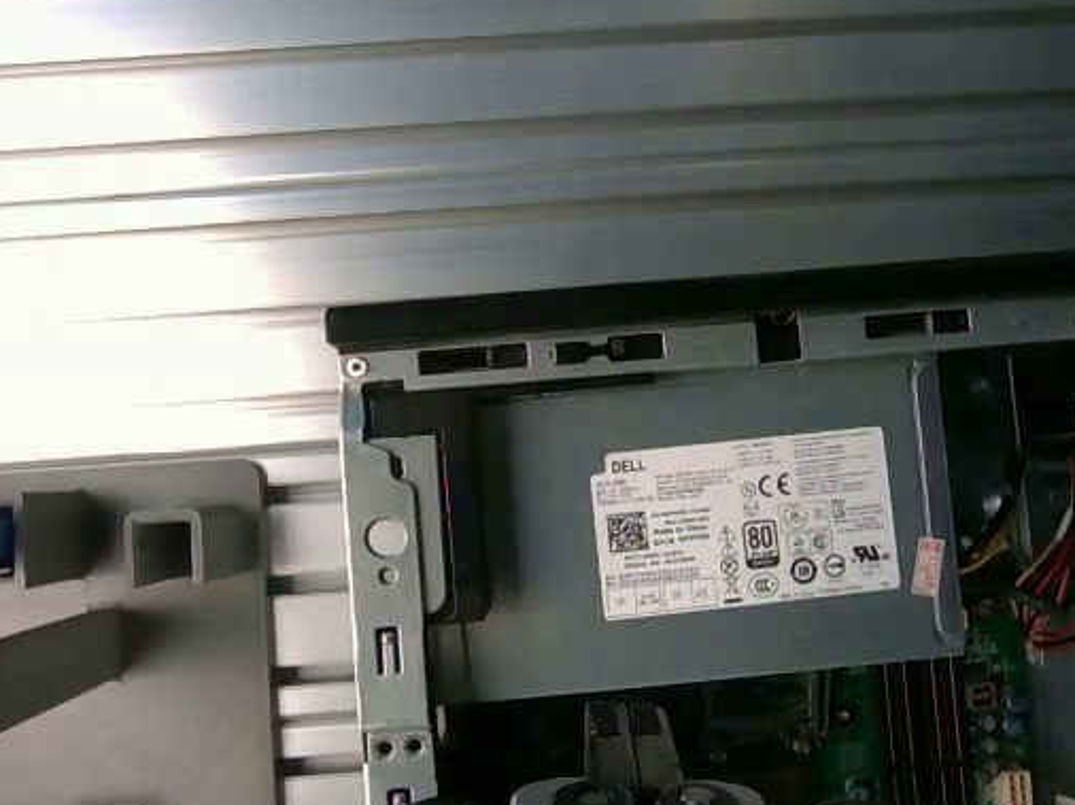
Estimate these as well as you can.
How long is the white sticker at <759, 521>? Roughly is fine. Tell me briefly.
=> 77 millimeters, roughly.
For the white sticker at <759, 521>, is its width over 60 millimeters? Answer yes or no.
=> No.
